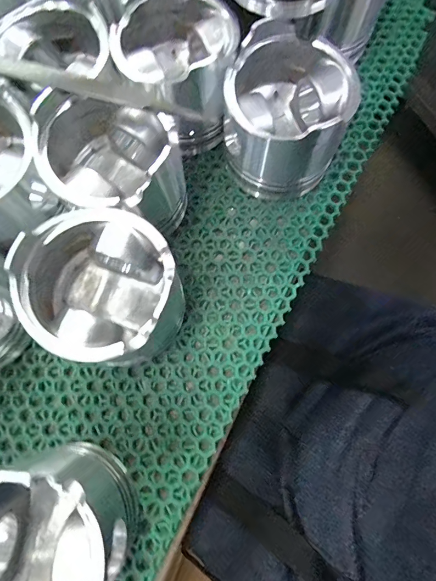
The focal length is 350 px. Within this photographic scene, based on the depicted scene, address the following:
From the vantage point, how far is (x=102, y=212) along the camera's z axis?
0.711 feet

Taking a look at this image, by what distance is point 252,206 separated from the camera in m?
0.30

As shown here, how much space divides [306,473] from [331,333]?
0.16 metres

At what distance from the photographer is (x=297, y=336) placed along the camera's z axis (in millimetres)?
449

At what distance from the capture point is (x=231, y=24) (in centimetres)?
24.7

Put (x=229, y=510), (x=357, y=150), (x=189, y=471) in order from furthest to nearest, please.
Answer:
(x=229, y=510), (x=357, y=150), (x=189, y=471)

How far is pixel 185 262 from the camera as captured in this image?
28.7 centimetres

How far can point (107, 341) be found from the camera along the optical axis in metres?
0.21

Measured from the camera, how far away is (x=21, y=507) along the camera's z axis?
20.8cm

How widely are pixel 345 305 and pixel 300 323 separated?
0.200ft

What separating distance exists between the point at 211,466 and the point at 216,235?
7.01 inches

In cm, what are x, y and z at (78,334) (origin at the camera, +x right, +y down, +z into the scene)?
(-8.1, 2.6, 20.1)

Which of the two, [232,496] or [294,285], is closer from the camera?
[294,285]

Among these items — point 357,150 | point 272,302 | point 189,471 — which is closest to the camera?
point 189,471

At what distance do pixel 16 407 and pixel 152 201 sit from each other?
187 mm

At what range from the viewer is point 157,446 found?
0.25 metres

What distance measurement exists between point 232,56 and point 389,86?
17.6 centimetres

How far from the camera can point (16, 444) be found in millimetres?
251

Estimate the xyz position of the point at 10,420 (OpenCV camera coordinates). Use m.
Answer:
(-0.153, 0.096, 0.256)

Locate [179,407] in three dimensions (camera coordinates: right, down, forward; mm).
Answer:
(-28, 87, 258)

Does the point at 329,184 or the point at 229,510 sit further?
the point at 229,510

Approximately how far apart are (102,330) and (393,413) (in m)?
0.24

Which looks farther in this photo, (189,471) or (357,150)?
(357,150)
